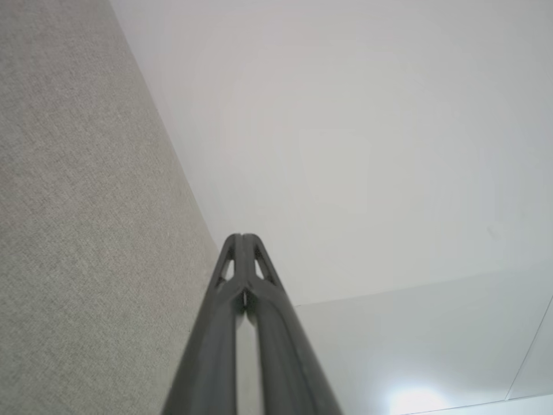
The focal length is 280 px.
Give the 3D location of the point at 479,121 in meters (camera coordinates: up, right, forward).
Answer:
(0.152, 0.359, 0.522)

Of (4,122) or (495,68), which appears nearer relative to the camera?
(4,122)

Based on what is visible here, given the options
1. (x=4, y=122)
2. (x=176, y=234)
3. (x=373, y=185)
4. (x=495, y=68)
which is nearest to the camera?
(x=4, y=122)

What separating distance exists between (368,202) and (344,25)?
34.3 cm

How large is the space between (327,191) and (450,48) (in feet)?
1.038

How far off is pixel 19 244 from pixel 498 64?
64.4 centimetres

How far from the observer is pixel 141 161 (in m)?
0.272

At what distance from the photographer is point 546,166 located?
1.841 feet

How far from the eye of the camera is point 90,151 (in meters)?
0.202

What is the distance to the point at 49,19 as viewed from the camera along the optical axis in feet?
0.614

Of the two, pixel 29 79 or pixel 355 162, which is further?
pixel 355 162

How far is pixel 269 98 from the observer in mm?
519

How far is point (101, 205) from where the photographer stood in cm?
20.1

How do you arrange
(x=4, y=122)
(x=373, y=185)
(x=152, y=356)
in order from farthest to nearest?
(x=373, y=185) → (x=152, y=356) → (x=4, y=122)

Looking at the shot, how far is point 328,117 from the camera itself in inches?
21.16

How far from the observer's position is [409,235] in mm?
671

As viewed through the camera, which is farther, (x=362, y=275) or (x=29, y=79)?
(x=362, y=275)

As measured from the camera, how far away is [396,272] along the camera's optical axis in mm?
733

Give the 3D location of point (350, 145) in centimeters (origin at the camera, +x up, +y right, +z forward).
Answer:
(12.1, 14.3, 56.2)

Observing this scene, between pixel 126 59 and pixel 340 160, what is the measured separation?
41.8 cm

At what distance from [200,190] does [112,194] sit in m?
0.416

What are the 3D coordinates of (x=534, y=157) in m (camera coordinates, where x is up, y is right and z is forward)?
(0.093, 0.481, 0.553)

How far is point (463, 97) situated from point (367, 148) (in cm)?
17.2
